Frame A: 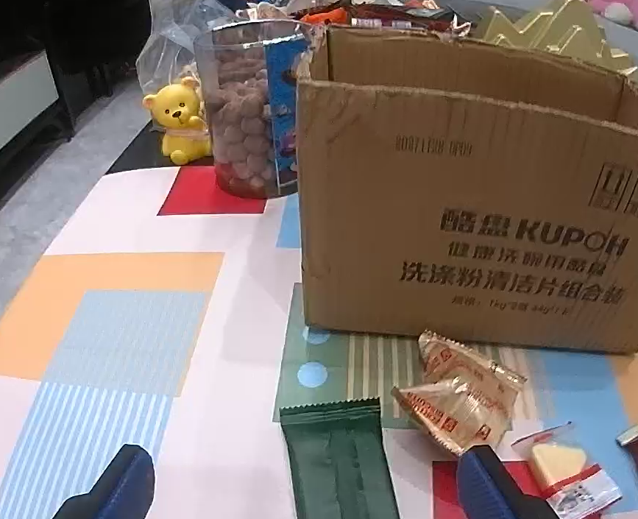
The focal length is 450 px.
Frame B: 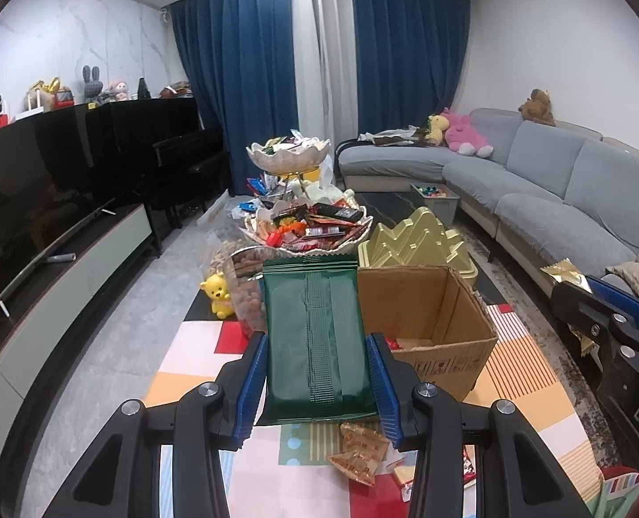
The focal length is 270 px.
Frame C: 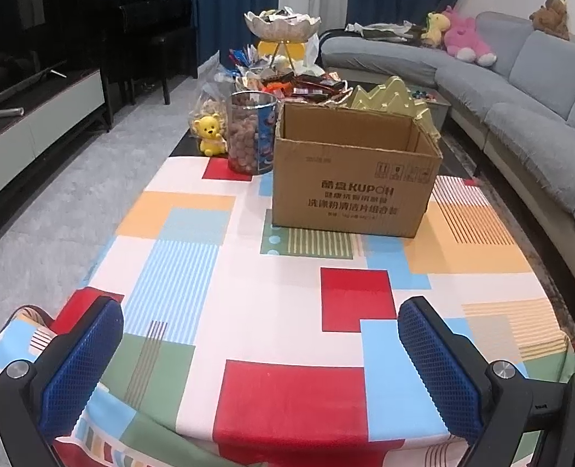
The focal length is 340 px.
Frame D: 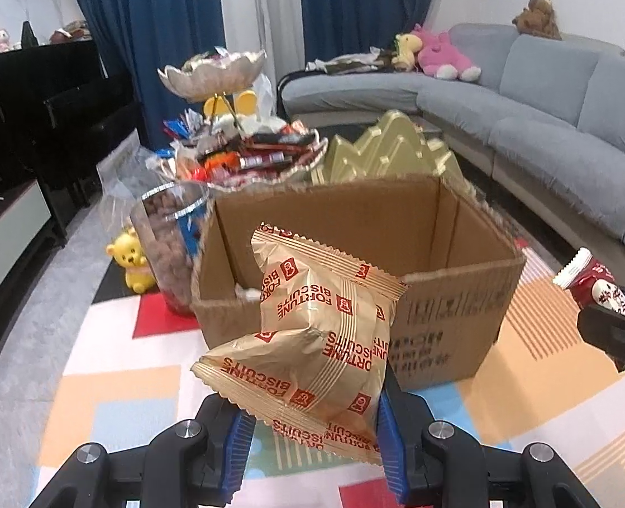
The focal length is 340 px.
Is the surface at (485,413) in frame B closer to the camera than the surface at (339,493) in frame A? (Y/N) Y
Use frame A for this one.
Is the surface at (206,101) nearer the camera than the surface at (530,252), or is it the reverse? surface at (530,252)
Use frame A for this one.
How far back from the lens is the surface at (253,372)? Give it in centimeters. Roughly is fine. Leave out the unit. 26
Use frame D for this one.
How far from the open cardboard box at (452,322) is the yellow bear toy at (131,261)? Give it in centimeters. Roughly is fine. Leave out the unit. 40
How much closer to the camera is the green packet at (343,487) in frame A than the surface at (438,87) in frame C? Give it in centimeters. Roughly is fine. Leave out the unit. 166
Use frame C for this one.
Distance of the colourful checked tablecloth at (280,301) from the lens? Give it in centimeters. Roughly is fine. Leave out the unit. 42
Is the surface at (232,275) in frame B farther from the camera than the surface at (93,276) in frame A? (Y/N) Y
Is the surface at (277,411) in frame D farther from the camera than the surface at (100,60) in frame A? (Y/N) N
